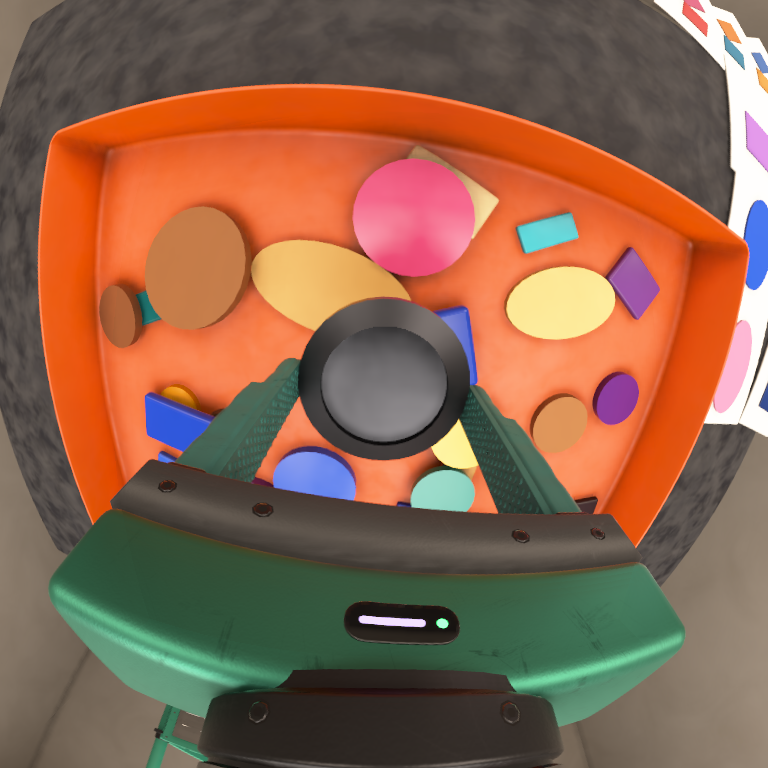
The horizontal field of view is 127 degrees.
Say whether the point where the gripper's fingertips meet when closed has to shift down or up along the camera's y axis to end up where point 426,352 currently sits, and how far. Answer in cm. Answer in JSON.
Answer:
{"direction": "up", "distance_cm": 2.1}

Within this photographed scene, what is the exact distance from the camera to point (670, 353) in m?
0.30

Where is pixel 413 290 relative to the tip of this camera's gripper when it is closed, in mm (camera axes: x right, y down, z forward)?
(26, -84, 83)

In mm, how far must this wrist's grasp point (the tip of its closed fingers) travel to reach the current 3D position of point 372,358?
25

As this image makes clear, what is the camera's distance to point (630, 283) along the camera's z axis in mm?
272

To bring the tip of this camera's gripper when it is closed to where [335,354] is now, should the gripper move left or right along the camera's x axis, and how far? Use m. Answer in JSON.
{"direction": "left", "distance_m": 0.026}

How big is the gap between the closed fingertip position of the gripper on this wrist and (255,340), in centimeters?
16.2

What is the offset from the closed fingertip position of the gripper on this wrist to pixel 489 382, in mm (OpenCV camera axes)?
(102, -5, 113)

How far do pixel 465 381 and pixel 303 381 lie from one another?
0.09 metres

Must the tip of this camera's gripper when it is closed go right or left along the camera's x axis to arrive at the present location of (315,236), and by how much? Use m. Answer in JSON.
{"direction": "left", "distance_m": 0.058}

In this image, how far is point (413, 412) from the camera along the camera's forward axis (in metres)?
0.20

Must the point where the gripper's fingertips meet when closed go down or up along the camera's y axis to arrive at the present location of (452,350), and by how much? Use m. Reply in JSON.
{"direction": "up", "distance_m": 0.022}

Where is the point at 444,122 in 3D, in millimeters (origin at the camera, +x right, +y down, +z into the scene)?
(43, -186, 195)

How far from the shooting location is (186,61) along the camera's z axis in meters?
0.20

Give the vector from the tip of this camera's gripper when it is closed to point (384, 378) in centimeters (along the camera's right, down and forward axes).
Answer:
(0.1, -0.7, -1.2)

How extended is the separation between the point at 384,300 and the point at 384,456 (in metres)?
0.10

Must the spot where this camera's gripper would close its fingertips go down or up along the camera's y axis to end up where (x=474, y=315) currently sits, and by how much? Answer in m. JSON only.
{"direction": "up", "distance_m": 0.065}

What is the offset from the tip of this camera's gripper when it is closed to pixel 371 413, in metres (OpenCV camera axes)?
(-0.007, 0.014, -0.005)

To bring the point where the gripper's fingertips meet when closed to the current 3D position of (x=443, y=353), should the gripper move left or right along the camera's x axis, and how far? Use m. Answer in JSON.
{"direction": "right", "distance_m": 0.033}

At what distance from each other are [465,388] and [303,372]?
93 millimetres
